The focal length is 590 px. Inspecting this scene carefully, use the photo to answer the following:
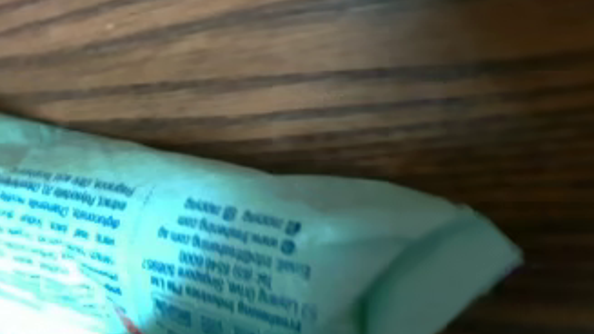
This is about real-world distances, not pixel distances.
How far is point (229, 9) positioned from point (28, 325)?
0.07 meters

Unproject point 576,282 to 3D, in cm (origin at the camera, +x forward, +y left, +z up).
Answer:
(8.1, -3.8, -1.6)

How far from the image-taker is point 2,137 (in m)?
0.10

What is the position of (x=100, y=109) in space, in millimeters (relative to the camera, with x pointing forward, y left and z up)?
(108, 37, 11)

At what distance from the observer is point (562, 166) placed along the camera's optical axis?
77mm

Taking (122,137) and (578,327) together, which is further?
(122,137)

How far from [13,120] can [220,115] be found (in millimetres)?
44

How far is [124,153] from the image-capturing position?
9.4 cm

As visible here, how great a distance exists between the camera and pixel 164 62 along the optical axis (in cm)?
9.8

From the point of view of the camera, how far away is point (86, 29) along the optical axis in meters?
0.10

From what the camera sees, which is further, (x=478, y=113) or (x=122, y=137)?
(x=122, y=137)

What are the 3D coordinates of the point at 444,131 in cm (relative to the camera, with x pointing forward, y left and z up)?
(8.2, -2.0, 0.5)

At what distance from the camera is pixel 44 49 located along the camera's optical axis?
0.11 meters

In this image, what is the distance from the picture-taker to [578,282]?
81 millimetres

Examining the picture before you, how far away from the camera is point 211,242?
0.07 metres

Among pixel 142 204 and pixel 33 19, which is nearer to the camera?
pixel 142 204

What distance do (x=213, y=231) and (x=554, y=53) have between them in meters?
0.05

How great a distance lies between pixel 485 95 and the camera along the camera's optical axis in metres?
0.08

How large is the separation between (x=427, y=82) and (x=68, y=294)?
0.205 feet
